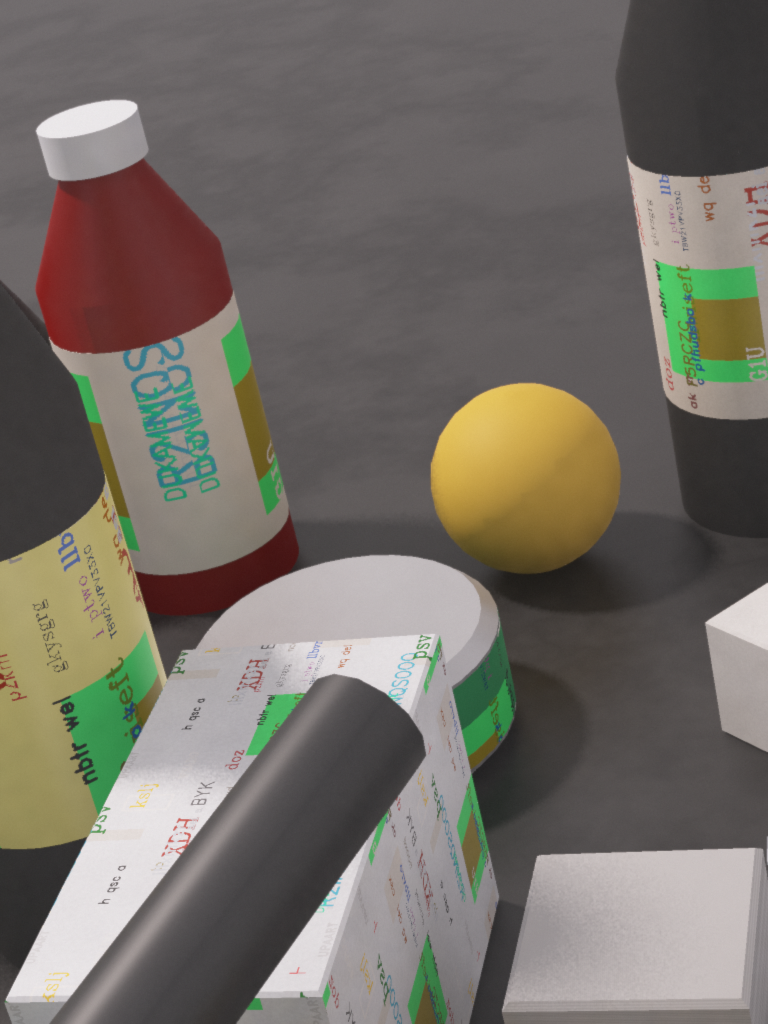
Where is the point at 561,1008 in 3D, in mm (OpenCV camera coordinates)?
(34, 95, 408)

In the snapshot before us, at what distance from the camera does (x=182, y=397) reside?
2.080ft

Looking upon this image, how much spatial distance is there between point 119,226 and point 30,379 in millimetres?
160

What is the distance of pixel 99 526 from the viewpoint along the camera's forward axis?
1.592 feet

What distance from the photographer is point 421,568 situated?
1.940ft

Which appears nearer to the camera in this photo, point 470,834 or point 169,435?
point 470,834

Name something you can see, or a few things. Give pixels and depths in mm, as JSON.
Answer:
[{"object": "bottle", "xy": [160, 368], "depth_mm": 628}]

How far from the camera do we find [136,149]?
0.618 m

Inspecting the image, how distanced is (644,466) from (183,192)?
410 millimetres

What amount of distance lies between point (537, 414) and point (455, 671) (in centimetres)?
10.3

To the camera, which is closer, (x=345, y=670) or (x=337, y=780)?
(x=337, y=780)

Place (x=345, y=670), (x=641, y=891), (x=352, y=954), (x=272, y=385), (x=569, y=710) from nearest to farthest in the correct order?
1. (x=352, y=954)
2. (x=641, y=891)
3. (x=345, y=670)
4. (x=569, y=710)
5. (x=272, y=385)

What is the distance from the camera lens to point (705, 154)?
0.582m

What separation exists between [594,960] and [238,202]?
2.099 feet

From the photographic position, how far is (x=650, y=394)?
2.418ft

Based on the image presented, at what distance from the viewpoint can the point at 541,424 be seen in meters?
0.616

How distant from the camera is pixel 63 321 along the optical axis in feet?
2.060

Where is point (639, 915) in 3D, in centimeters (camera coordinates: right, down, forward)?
(5.1, 8.0, 42.6)
